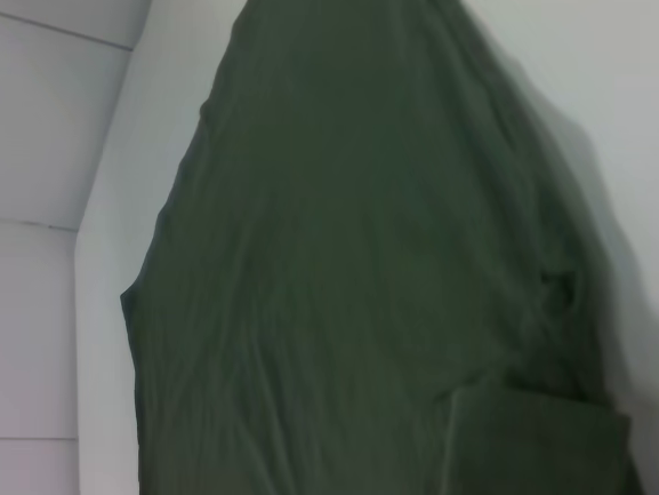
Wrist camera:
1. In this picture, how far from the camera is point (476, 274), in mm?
270
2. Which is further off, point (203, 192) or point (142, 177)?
point (142, 177)
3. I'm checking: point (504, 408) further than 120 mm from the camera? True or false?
True.
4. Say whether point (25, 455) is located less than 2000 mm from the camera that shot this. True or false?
True.
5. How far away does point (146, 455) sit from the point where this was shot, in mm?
649
